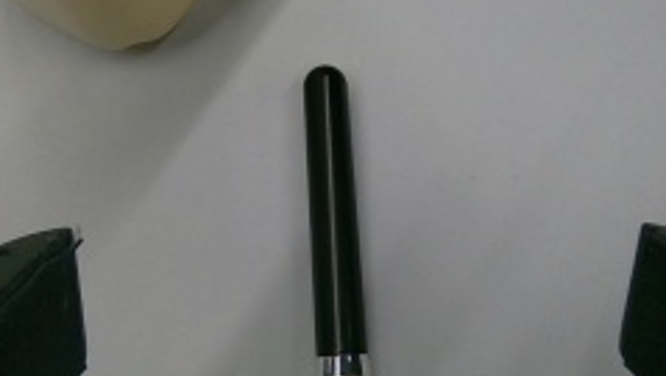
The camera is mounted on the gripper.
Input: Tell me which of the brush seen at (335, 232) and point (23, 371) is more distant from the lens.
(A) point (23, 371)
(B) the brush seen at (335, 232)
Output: B
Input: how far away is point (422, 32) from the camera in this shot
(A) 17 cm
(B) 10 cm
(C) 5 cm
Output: A
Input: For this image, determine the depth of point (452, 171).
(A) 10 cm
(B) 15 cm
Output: B
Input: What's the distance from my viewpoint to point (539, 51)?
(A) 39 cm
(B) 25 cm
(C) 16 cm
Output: C
